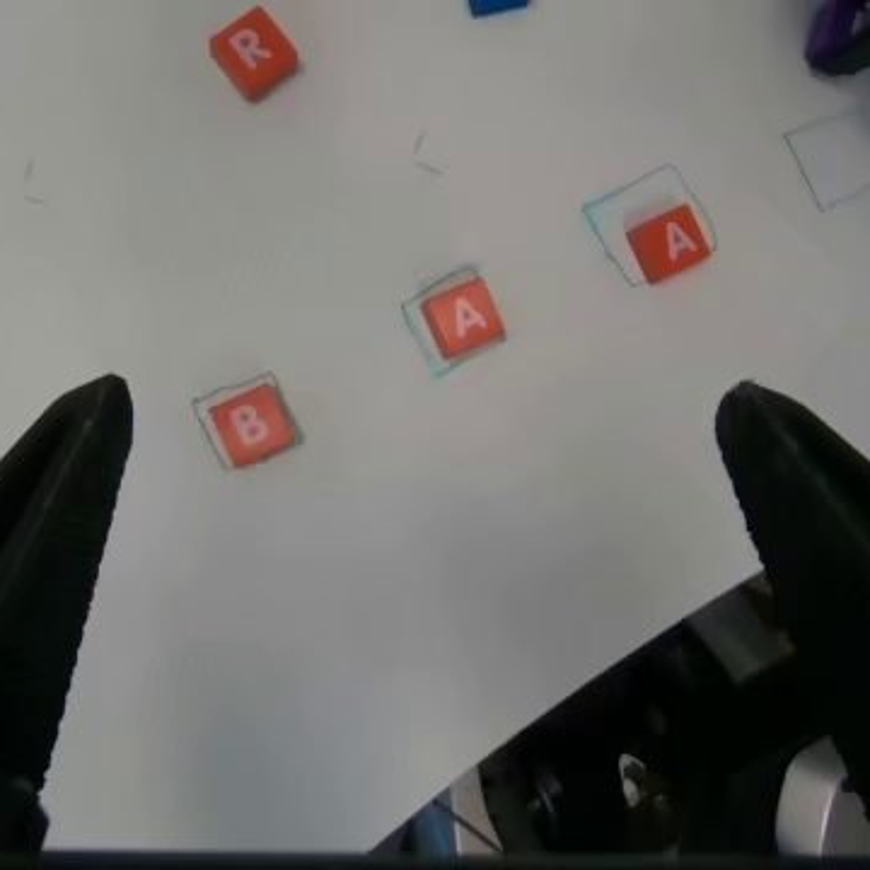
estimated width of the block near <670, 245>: 3.3 centimetres
